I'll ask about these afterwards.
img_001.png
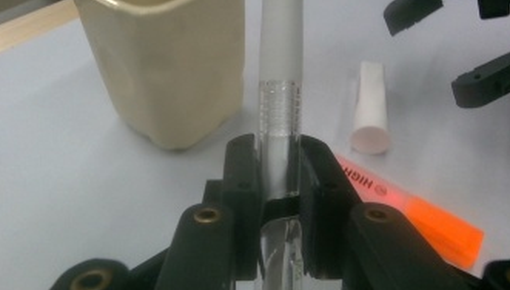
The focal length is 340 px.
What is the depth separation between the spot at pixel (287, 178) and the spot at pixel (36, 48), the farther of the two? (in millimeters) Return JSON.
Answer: {"value_mm": 231}
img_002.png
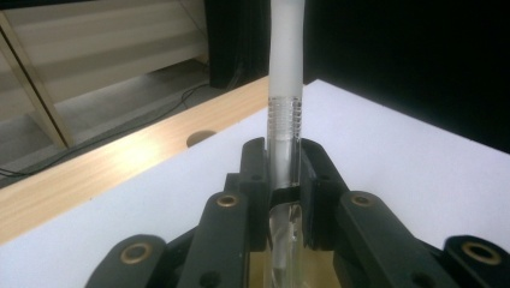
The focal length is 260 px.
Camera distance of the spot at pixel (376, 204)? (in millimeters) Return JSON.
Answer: {"value_mm": 69}
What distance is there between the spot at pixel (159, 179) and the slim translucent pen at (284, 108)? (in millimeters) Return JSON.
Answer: {"value_mm": 225}
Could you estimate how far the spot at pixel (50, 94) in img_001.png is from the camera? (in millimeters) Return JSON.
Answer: {"value_mm": 278}
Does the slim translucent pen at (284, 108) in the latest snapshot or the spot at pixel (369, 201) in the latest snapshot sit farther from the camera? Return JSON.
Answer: {"value": "slim translucent pen at (284, 108) in the latest snapshot"}
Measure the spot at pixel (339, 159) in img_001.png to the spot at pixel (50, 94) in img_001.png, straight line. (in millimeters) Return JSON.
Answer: {"value_mm": 244}
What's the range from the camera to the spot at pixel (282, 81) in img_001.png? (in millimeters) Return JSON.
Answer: {"value_mm": 97}
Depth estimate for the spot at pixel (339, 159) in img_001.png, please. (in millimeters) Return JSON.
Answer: {"value_mm": 224}
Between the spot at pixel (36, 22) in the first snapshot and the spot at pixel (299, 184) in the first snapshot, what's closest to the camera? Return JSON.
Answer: {"value": "spot at pixel (299, 184) in the first snapshot"}
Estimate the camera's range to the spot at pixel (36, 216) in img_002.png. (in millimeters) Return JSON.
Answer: {"value_mm": 265}
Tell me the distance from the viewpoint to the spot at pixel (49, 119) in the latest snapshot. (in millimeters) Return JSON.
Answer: {"value_mm": 1190}
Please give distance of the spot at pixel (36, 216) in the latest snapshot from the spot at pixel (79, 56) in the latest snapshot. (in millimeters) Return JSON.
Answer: {"value_mm": 1184}
